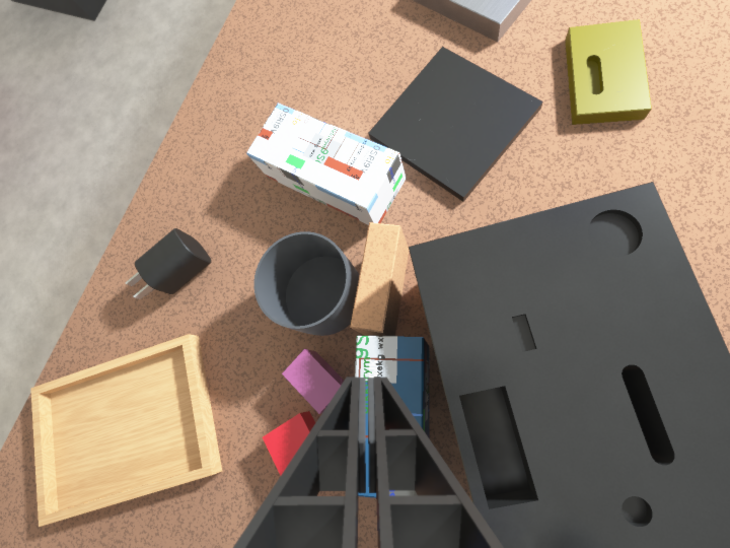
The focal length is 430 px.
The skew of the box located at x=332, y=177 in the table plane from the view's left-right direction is 30°.
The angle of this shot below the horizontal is 72°.
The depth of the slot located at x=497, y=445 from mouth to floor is 20 mm.
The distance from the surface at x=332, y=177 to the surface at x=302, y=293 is 82 mm.
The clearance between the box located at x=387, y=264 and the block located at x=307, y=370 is 31 mm.
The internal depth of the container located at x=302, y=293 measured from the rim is 46 mm.
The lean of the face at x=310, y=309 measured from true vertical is 90°.
